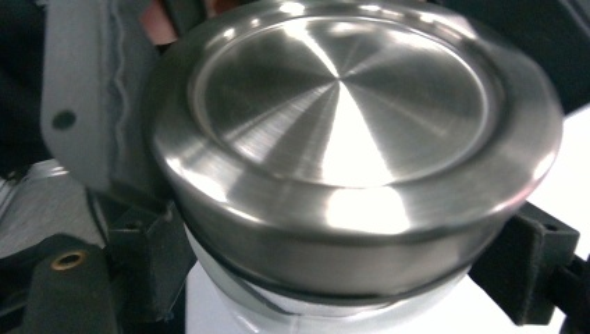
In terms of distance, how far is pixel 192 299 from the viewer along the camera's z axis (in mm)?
192

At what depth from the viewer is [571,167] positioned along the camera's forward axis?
25.9 cm

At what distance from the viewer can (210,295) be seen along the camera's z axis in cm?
19.4

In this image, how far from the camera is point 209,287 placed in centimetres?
19.7

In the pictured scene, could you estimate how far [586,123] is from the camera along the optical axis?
0.294m

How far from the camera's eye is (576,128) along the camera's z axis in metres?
0.291

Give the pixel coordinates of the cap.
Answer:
(348,139)

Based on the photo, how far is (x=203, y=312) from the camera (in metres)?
0.187
